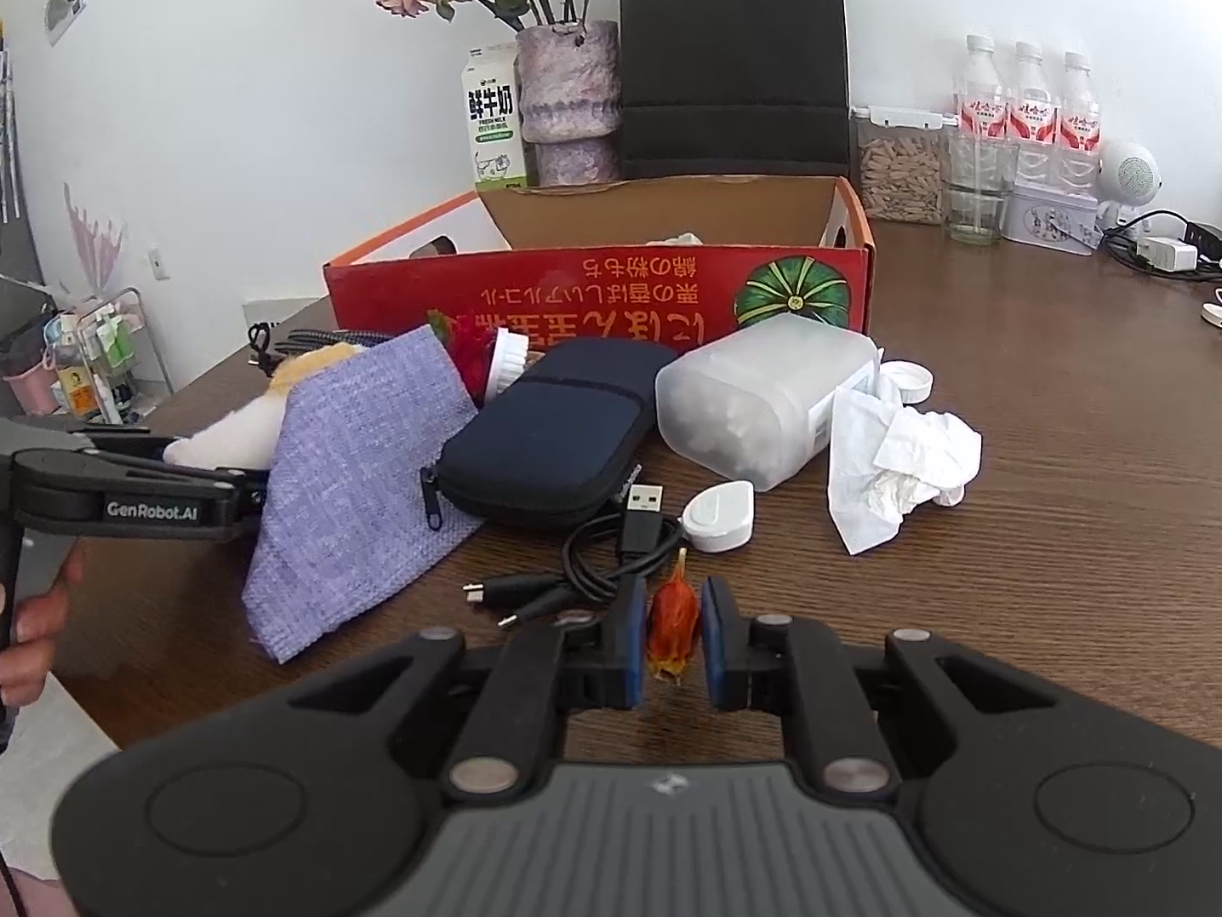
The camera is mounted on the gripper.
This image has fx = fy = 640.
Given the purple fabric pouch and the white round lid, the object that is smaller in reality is the white round lid.
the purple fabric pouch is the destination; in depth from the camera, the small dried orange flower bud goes farther
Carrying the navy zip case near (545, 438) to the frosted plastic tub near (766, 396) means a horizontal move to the right in the frame.
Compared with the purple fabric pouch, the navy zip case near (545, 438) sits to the right in the photo.
